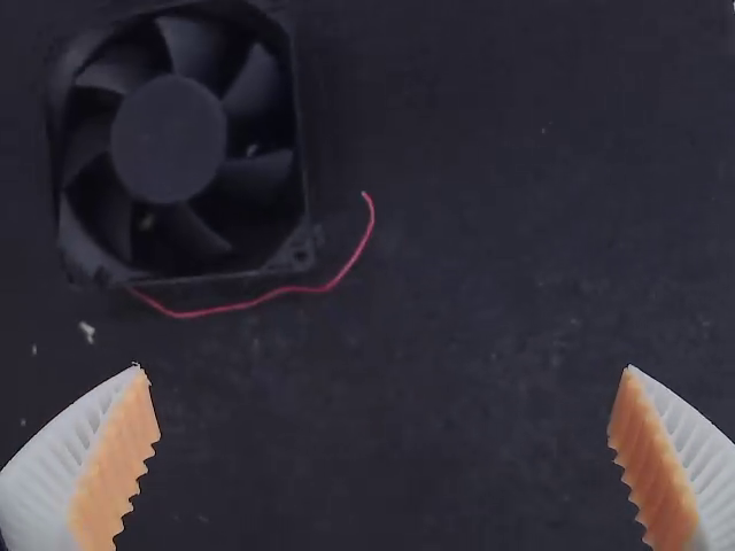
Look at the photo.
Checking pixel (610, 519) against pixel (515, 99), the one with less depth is pixel (515, 99).
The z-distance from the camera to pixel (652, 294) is 0.230 meters.
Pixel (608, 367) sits 0.238 meters from the camera.
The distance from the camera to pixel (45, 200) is 0.226 meters.
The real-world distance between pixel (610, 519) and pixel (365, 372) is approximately 0.135 meters.
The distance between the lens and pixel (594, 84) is 0.213 meters.
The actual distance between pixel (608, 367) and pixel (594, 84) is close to 0.112 meters.
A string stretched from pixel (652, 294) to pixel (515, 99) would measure 0.094 meters.
